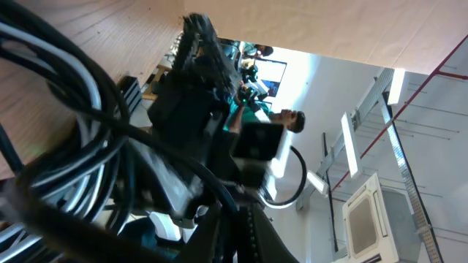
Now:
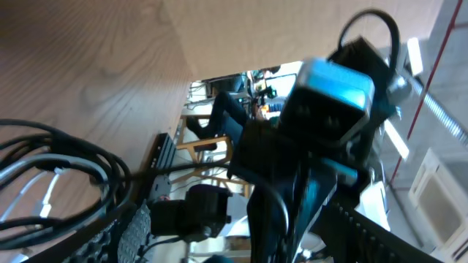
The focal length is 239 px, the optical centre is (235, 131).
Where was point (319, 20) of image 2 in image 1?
[339, 14]
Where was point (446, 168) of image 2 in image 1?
[382, 194]
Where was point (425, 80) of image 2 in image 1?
[395, 112]
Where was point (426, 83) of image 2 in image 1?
[395, 115]
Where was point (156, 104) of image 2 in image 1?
[133, 40]
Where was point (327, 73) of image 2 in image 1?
moved
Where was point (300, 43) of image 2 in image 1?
[310, 32]
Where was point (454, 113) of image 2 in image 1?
[405, 148]
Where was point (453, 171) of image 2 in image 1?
[384, 198]
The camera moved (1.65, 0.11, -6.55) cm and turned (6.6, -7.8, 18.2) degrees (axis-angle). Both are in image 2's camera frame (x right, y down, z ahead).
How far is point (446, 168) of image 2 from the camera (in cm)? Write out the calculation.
Same point in image 1: (382, 194)
Lens distortion: small
Without the rotation = (382, 194) rotated by (-6.6, 7.8, -18.2) degrees = (455, 170)
Shift in x = 455 − 446 = 9 px, too small to triangulate
Depth by eye ≈ 227.7 cm
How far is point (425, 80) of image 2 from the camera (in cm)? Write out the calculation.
Same point in image 1: (395, 112)
Lens distortion: small
Without the rotation = (395, 112) rotated by (-6.6, 7.8, -18.2) degrees = (432, 80)
Shift in x = 432 − 425 = 7 px, too small to triangulate
Depth by eye ≈ 288.2 cm
